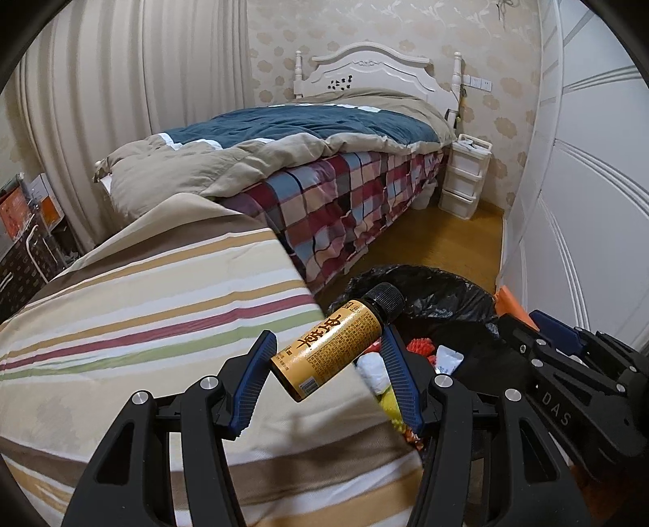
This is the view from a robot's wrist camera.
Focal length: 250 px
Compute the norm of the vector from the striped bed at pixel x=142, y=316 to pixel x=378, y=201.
Approx. 800 millimeters
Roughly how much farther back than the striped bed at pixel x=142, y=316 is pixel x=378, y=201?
Approx. 653 millimeters
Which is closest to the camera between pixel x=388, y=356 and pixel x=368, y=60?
Pixel x=388, y=356
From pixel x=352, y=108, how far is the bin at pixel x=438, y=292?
Approx. 1432 millimeters
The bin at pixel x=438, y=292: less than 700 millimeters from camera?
Yes
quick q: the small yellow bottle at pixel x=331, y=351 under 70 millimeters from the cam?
No
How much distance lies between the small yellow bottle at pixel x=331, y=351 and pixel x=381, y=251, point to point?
Approx. 1219 millimeters
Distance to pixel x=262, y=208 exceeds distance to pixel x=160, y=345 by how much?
Approx. 272 millimeters
